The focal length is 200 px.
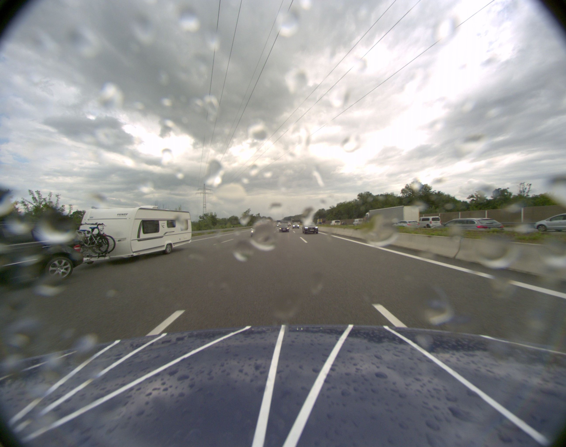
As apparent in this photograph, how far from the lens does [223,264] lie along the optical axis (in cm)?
829

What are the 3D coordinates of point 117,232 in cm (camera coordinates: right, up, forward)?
(-710, -29, 848)

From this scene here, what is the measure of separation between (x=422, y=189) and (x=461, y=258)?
65191mm

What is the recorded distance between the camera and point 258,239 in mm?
20060

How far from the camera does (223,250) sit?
42.3 feet

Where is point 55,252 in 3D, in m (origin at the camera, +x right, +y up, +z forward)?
(-6.66, -0.77, 5.78)

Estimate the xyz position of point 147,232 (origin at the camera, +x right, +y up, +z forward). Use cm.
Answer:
(-656, -32, 957)

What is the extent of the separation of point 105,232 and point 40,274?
3394mm

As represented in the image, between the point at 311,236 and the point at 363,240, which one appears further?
the point at 311,236

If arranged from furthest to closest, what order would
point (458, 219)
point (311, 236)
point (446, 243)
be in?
point (458, 219)
point (311, 236)
point (446, 243)

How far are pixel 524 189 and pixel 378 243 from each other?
4046 centimetres

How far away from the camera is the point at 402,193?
209ft

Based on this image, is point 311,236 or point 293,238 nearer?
point 293,238

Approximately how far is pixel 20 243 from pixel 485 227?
841 inches

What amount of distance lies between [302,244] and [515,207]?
4543 centimetres

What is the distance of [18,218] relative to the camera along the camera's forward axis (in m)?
14.9

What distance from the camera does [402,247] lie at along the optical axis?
11.0 metres

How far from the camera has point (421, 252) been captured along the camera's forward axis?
9.43 meters

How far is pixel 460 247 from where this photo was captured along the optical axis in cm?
749

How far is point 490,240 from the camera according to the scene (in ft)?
26.4

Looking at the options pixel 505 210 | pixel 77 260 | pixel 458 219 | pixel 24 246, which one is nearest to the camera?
pixel 24 246

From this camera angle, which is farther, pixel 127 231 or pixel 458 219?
pixel 458 219

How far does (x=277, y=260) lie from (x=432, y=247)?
6958mm
